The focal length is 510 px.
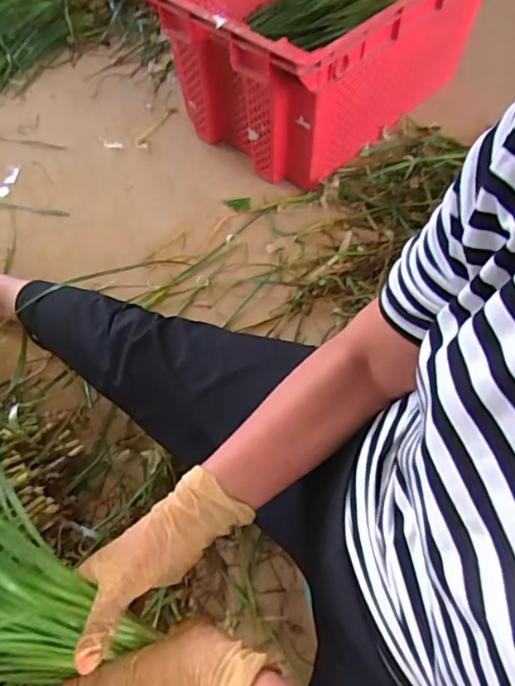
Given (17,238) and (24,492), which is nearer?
(24,492)

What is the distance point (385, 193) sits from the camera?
3.164ft

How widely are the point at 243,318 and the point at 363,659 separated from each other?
571 mm

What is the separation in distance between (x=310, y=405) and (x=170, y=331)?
24.3 centimetres

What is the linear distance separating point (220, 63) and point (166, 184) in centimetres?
25.3

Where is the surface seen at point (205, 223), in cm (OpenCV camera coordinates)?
(-10.0, -23.1, 97.1)

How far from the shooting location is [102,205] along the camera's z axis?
1.00m

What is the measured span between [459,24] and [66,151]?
0.85 m

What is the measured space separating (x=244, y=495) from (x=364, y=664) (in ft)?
0.45

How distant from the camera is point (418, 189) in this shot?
0.95m

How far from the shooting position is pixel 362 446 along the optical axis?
40.9cm

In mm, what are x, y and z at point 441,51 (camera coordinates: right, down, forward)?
(378, -599, 1015)

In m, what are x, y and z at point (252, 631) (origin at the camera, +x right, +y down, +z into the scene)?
(-0.006, 0.342, 0.646)

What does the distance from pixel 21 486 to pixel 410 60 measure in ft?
3.20

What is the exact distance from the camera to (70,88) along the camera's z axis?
3.875 feet

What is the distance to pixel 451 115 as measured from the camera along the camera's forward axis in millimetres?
1441

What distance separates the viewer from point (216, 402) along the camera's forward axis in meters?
0.54

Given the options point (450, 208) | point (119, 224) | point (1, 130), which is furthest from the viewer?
point (1, 130)

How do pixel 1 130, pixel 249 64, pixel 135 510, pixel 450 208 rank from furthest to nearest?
pixel 1 130 → pixel 249 64 → pixel 135 510 → pixel 450 208

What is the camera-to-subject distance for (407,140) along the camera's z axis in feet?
3.47

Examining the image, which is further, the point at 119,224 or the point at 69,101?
the point at 69,101

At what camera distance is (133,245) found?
932 millimetres

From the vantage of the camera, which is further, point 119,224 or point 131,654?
point 119,224
